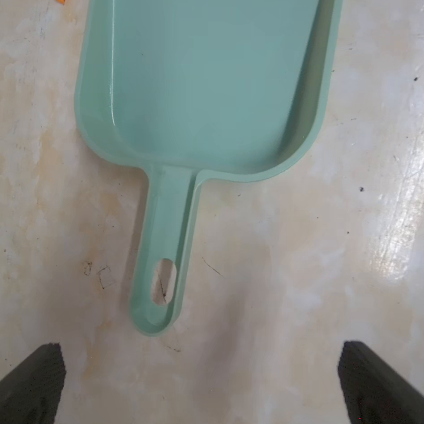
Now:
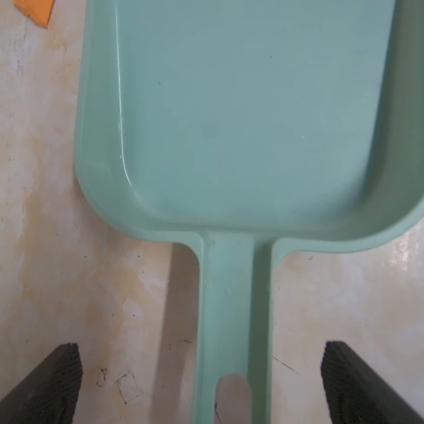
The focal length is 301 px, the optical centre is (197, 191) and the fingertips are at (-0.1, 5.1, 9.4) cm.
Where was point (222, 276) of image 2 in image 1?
[167, 194]
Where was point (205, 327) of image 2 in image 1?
[151, 226]
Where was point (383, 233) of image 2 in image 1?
[271, 169]
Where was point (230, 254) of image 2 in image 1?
[174, 180]
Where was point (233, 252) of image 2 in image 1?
[177, 179]
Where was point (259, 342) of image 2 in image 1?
[183, 238]
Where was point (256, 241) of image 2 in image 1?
[192, 172]
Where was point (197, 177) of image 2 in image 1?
[164, 127]
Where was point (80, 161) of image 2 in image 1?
[78, 107]
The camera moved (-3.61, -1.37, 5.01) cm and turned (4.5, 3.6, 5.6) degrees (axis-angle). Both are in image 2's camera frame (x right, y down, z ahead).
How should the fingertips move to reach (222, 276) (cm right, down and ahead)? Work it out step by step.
Match in image 1: (167, 194)
Lens distortion: small
With the camera's turn undone = (167, 194) rotated by (-4.5, -3.6, -5.6) degrees = (149, 222)
Shift in x = 149 - 222 = -73 px
Pixels from centre = 149 - 197 = -48 px
Depth = (focal length * move right - pixels from centre * move ahead) / shift = (301 * (-3.61) - (-48) * 5.01) / (-73) = (-1086.61 - (-240.48)) / (-73) = -846.13 / (-73) = 11.6 cm
Right of the camera ~ 1.0 cm
Down from the camera ~ 3.0 cm
Offset = (right, down, depth) - fingertips = (1.0, 3.0, 11.6) - (-0.1, 5.1, 9.4) = (1.1, -2.1, 2.2) cm
Is that point where the fingertips would close? no
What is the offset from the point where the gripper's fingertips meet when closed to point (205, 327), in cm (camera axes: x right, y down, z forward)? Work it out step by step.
Match in image 1: (151, 226)
Lens distortion: small
With the camera's turn undone = (151, 226) rotated by (-4.5, -3.6, -5.6) degrees = (136, 256)
Shift in y = 256 - 327 = -71 px
Pixels from centre = 256 - 191 = 65 px
Depth = (focal length * move down - pixels from centre * move ahead) / shift = (301 * (-1.37) - 65 * 5.01) / (-71) = (-412.37 - 325.65) / (-71) = -738.02 / (-71) = 10.4 cm
Right of the camera ~ 0.3 cm
Down from the camera ~ 4.4 cm
Offset = (right, down, depth) - fingertips = (0.3, 4.4, 10.4) - (-0.1, 5.1, 9.4) = (0.4, -0.7, 1.0) cm
Is that point where the fingertips would close? maybe
